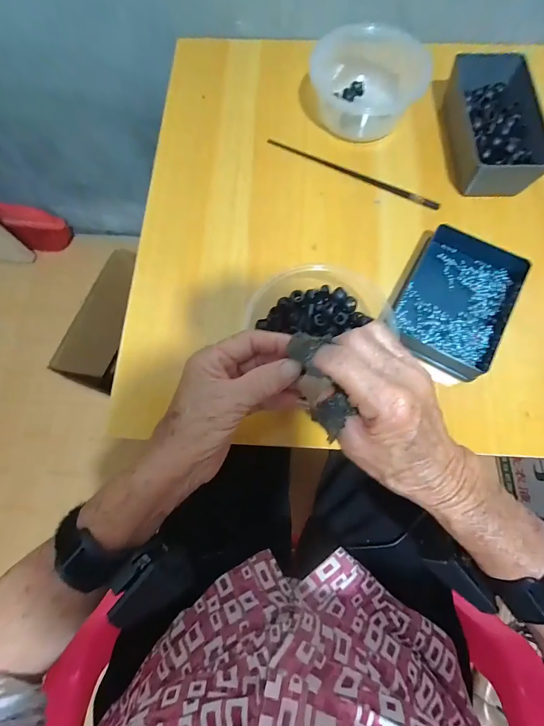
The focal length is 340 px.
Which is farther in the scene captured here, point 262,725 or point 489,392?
point 489,392

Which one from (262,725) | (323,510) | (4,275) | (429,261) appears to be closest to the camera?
(262,725)

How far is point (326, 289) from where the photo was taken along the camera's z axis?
36.0cm

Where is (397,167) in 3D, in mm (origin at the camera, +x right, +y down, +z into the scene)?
(162, -252, 445)

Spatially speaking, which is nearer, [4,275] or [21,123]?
[21,123]

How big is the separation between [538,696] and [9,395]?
109.5cm

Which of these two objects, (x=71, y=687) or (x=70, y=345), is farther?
(x=70, y=345)

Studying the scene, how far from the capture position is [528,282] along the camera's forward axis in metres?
0.398

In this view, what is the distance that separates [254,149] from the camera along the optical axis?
0.459 metres

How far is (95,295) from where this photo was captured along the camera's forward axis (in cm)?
68.7

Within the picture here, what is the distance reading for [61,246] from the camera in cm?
103.6

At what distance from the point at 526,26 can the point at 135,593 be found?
2.917ft

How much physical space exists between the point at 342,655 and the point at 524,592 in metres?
0.151

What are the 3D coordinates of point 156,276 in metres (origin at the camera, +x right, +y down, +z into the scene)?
(-0.135, -0.101, 0.400)

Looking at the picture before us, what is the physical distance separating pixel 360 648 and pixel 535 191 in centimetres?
55.0

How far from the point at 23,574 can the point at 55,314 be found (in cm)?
99.0

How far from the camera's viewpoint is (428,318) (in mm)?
379

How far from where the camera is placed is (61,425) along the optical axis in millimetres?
925

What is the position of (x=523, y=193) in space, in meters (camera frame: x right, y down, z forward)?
(0.317, -0.214, 0.433)

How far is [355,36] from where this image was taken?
1.410ft

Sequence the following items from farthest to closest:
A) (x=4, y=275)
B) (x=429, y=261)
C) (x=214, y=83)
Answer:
1. (x=4, y=275)
2. (x=214, y=83)
3. (x=429, y=261)

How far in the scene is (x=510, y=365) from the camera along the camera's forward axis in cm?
36.9

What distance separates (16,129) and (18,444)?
0.716m
